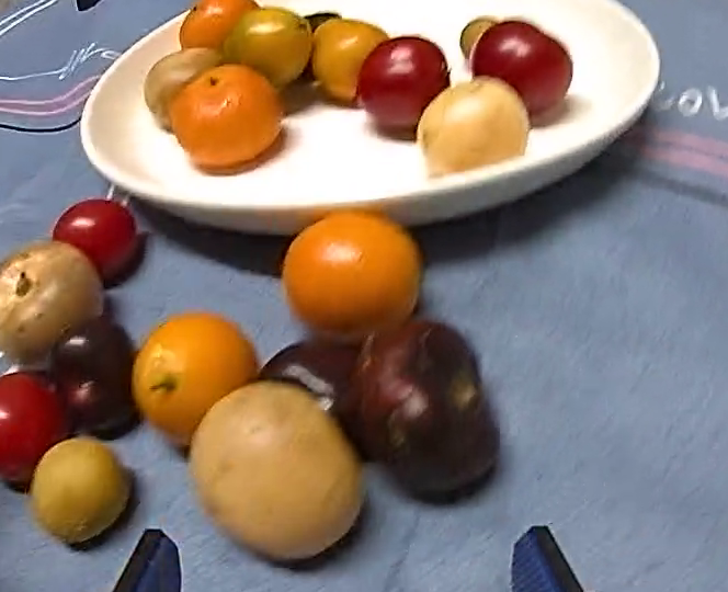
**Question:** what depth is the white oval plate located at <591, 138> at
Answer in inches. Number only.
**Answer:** 8.1

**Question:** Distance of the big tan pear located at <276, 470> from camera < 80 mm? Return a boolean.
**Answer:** False

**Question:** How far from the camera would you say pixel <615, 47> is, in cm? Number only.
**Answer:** 28.0

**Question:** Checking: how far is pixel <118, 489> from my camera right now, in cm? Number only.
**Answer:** 15.7

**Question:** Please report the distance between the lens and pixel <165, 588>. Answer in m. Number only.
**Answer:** 0.101

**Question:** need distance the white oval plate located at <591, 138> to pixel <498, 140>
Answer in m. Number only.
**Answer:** 0.031

